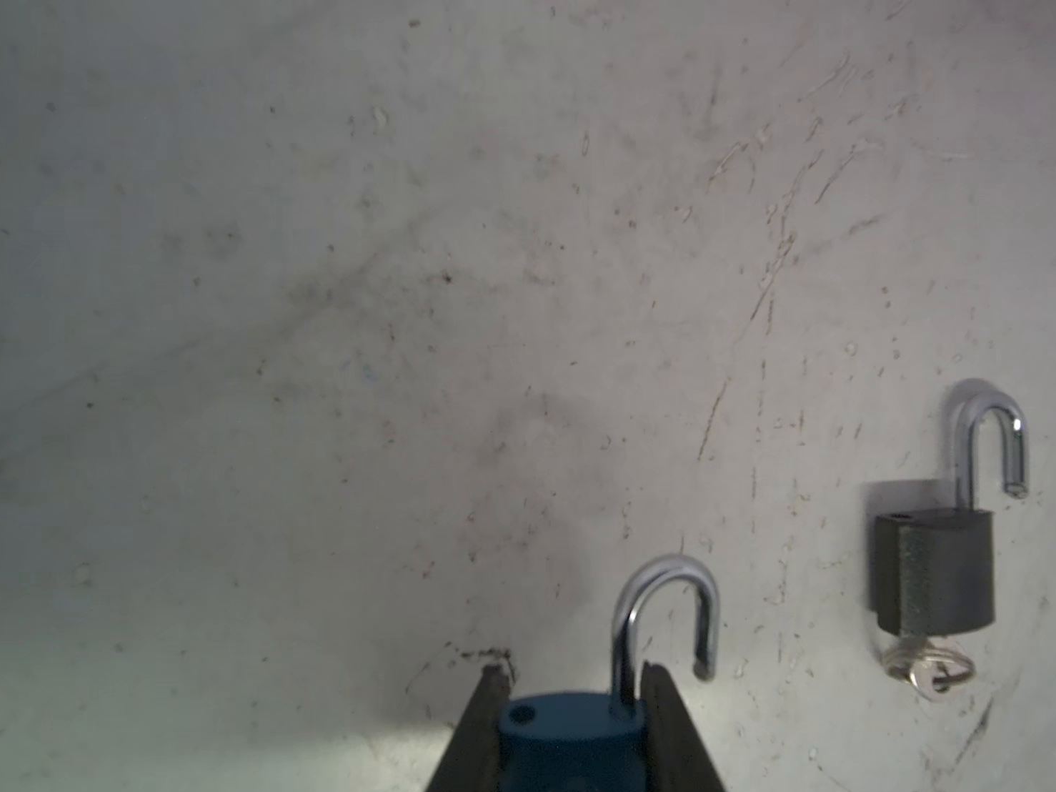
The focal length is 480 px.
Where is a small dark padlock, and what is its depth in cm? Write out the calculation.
Position in the image: (930, 546)
Opposite edges: (906, 680), (980, 393)
Size in pixels = √((980 − 906)² + (680 − 393)²) = 296 px
Real size ≈ 7.7 cm
Distance = focal length × real size / size in pixels = 480 × 7.7 / 296 = 12.5 cm
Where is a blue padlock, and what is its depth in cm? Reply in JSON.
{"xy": [573, 763], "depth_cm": 6.9}
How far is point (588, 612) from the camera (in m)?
0.12
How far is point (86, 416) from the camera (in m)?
0.10
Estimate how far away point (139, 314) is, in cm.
10.3
